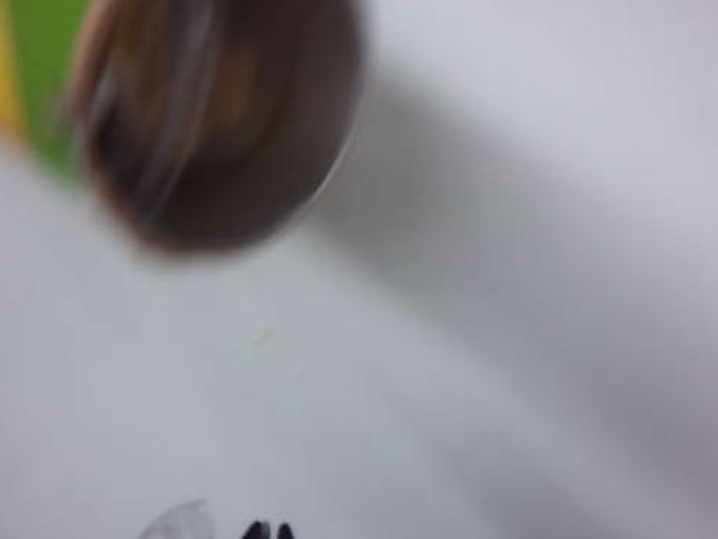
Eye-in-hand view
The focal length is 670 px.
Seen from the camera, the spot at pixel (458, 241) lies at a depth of 0.23 m.
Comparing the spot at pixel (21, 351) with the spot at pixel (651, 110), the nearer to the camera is the spot at pixel (651, 110).
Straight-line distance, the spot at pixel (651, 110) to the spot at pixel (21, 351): 0.28 m.
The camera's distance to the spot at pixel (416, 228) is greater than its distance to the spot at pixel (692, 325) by 0.04 m.
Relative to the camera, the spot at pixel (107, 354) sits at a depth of 0.28 m.
